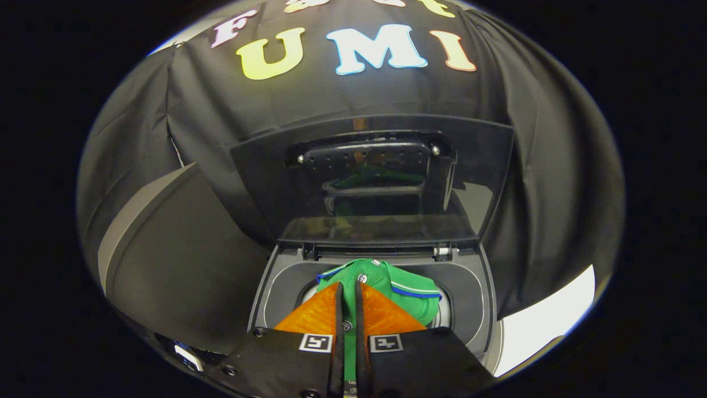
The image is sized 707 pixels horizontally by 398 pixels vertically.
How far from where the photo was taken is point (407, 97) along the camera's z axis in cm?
60.0

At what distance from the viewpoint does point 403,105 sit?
0.622 meters

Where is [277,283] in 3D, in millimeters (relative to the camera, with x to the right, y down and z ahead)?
(-126, 158, 264)

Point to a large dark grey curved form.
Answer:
(175,265)

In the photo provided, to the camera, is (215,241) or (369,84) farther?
(369,84)

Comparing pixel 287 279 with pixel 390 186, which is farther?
pixel 287 279

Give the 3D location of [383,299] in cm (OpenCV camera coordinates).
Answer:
(2.0, 7.5, 10.5)

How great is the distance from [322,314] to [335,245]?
0.200 meters

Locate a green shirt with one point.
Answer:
(391, 283)

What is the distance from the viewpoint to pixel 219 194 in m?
0.834

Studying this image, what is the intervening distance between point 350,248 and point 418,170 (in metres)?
0.168

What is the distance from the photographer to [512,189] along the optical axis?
0.610 m

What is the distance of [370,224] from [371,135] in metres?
0.141

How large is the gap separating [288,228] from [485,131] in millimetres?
319

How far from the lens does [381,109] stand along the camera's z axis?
0.636m

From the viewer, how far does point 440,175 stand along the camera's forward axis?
0.205 m

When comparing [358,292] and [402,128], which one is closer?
[358,292]

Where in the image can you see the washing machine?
(469, 294)

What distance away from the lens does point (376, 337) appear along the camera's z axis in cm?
6.1

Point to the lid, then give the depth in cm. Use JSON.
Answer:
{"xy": [377, 179], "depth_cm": 21.8}

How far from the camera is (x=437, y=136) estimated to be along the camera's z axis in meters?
0.179
